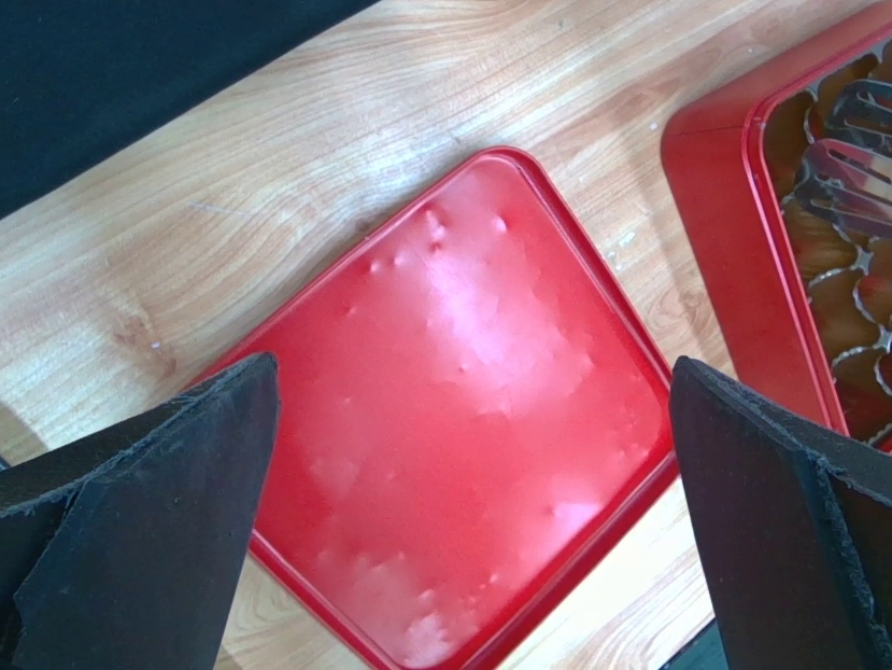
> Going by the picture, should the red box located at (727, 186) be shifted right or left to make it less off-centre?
left
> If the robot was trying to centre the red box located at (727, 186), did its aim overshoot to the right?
no
